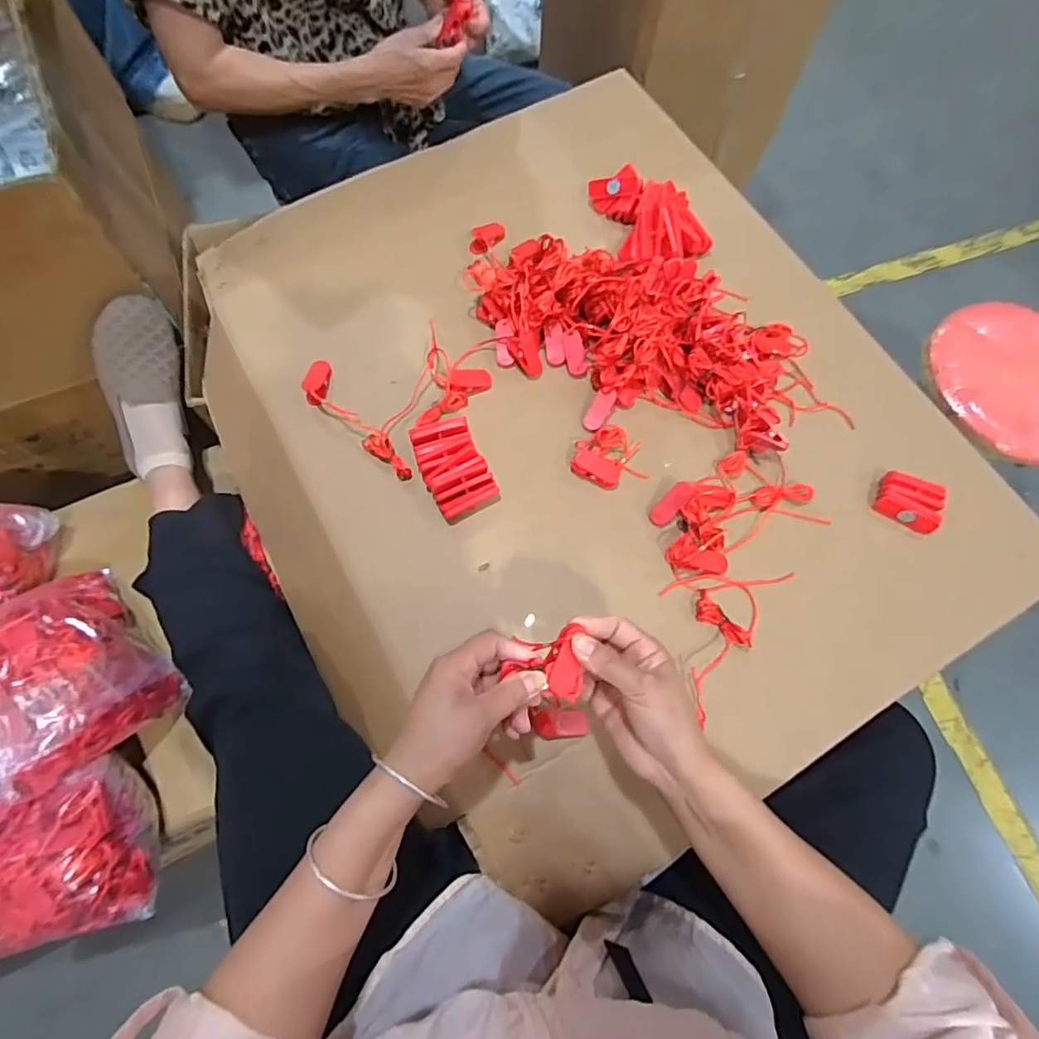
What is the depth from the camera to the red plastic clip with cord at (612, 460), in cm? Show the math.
Edge pixels: (572, 472), (641, 472)
Real size parallel to the image plane ~ 7.1 cm
Size in the image = 641 - 572 = 69 px
Focal length ~ 570 px
Distance from the camera = focal length * real size / size in the image = 570 * 7.1 / 69 = 58.7 cm
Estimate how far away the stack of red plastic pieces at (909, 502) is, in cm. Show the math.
Edge pixels: (875, 490), (944, 514)
Real size parallel to the image plane ~ 7.3 cm
Size in the image = sqrt((944 - 875)**2 + (514 - 490)**2) = 73 px
Distance from the camera = focal length * real size / size in the image = 570 * 7.3 / 73 = 57.0 cm
